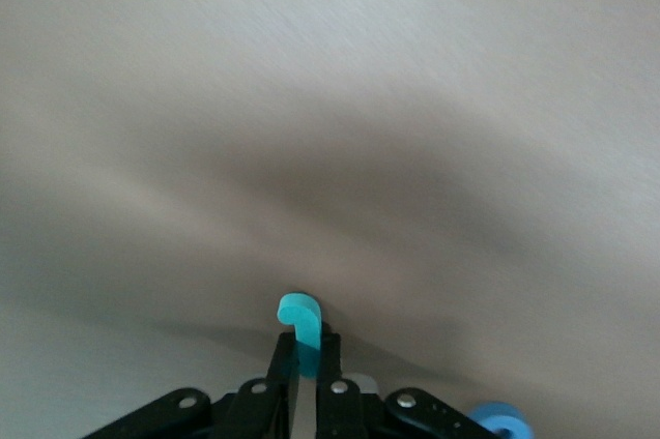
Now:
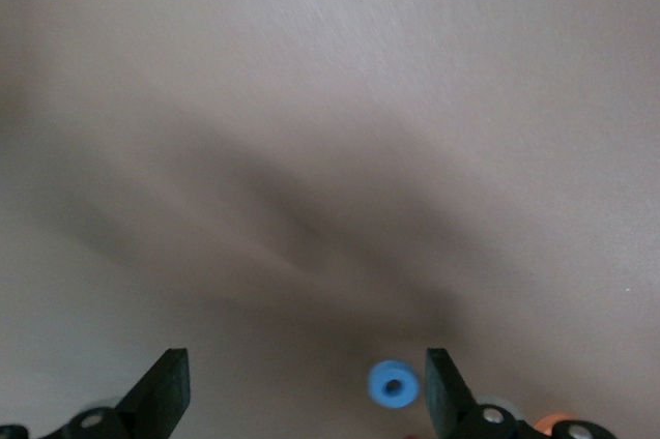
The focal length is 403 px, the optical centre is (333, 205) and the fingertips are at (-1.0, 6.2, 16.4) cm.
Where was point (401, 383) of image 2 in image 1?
[511, 432]
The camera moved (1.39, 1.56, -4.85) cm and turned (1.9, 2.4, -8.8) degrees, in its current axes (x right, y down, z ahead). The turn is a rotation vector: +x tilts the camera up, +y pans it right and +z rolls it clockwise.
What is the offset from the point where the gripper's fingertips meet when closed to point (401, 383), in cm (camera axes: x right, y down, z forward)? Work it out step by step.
Match in image 1: (511, 432)
Lens distortion: small
Corrected for the turn = (511, 432) rotated by (-1.9, -2.4, 8.8) degrees = (457, 470)
Disparity in y = 470 − 383 = 87 px
Pixels from centre = 470 − 205 = 265 px
Depth = (focal length × move down − pixels from centre × move ahead) ÷ disparity = (403 × 1.56 − 265 × (-4.85)) ÷ 87 = (628.68 − (-1285.25)) ÷ 87 = 1913.93 ÷ 87 = 22.0 cm
Right of the camera = (x − centre x) × depth ÷ focal length = (401 − 333) × 22.0 ÷ 403 = 3.7 cm
Down from the camera = (y − centre y) × depth ÷ focal length = (383 − 205) × 22.0 ÷ 403 = 9.7 cm
Offset = (right, down, depth) − fingertips = (3.7, 9.7, 22.0) − (-1.0, 6.2, 16.4) = (4.7, 3.5, 5.6) cm
Is that point where the fingertips would close? no
